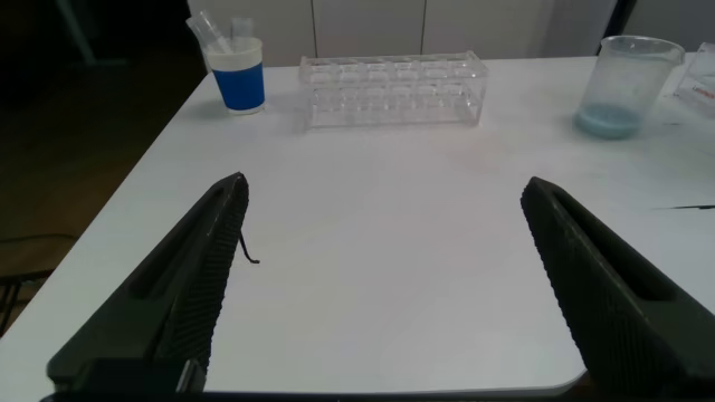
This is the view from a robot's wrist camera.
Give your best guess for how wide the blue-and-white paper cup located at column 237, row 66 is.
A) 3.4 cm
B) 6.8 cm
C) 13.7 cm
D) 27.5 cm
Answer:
B
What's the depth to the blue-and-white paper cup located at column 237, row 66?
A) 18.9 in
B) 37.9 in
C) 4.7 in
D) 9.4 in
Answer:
A
